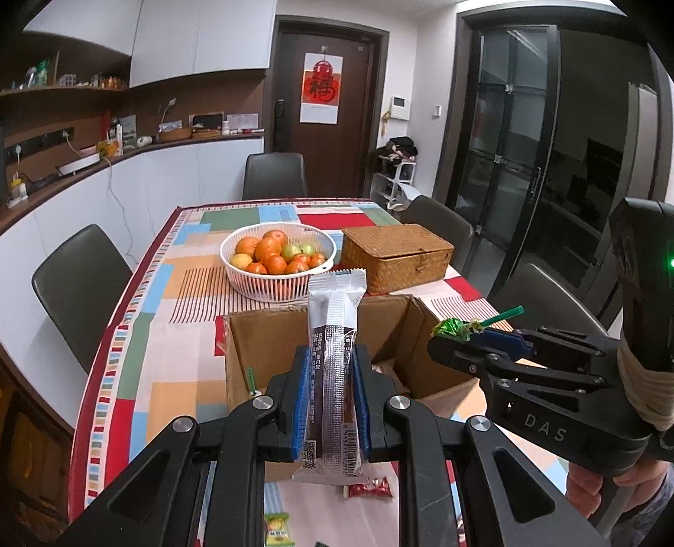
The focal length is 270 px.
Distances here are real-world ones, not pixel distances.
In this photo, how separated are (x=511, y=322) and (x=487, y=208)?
3.902 feet

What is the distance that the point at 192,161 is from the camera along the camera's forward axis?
1505 millimetres

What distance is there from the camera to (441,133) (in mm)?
1659

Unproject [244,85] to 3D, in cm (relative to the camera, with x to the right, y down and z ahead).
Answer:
(-67.6, -141.7, 153.3)

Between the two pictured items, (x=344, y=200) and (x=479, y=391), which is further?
(x=344, y=200)

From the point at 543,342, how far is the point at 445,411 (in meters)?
0.136

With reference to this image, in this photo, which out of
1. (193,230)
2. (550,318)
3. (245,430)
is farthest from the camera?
(193,230)

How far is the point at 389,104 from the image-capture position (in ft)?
6.330

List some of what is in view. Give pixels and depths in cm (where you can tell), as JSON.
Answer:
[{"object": "yellow-green candy", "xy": [278, 528]}, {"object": "wicker box", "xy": [396, 255], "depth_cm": 53.7}, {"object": "open cardboard box", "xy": [264, 337], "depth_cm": 28.6}]

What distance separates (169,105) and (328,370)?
7.198ft

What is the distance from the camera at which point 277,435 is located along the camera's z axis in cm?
6.7

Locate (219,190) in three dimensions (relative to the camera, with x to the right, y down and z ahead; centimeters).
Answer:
(-81.8, -59.1, 168.4)

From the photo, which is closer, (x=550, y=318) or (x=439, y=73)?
(x=550, y=318)

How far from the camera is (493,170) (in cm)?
138.6

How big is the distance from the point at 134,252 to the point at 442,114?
2.281m

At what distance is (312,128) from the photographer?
205.8 centimetres

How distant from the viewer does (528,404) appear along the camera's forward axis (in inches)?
2.96

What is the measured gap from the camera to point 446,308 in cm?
54.9
